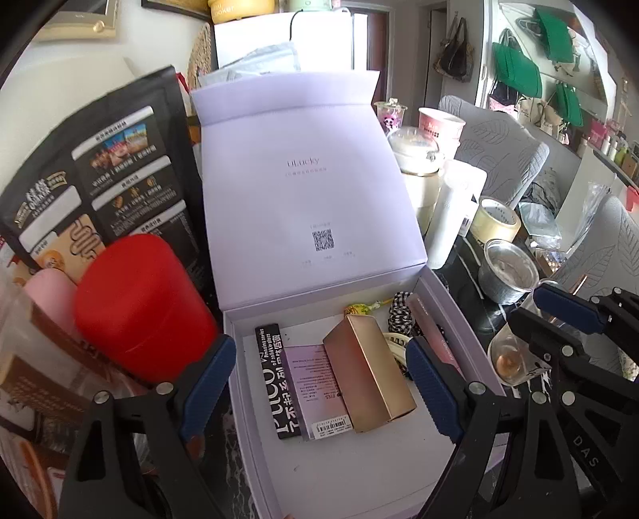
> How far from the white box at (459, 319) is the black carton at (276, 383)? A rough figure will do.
184 millimeters
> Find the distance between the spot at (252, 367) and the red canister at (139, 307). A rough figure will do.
142 millimeters
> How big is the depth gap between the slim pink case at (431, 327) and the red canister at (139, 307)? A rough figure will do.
100 millimeters
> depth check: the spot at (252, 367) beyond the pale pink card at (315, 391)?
yes
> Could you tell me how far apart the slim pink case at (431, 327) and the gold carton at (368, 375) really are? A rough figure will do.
89 millimeters
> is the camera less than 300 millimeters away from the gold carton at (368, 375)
yes
